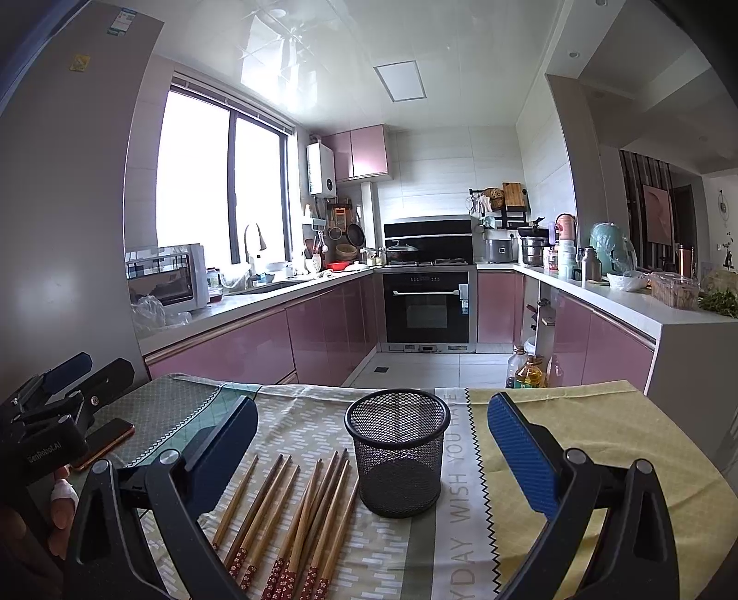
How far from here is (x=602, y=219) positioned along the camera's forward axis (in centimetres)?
125.9

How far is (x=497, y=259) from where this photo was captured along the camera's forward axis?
228.7 centimetres

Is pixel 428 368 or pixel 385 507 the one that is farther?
pixel 428 368

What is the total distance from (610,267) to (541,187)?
3.790ft

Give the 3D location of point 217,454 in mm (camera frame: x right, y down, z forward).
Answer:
(-46, 41, 69)

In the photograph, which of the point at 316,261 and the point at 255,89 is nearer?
the point at 255,89

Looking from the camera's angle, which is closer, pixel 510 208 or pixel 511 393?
pixel 511 393

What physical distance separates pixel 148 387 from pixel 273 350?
0.706m

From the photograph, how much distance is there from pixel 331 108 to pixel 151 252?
6.813 ft

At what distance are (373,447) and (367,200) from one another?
2.945 meters

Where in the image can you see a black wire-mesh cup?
[399, 450]

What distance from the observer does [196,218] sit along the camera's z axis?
1.401 meters

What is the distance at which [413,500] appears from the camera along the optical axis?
212 mm

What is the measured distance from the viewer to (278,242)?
232.9cm

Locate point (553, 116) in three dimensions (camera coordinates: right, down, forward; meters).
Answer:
(1.230, -1.369, 1.235)

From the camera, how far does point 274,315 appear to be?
3.766 feet

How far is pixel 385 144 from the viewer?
2.436m

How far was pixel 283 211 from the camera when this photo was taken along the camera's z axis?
2.352m
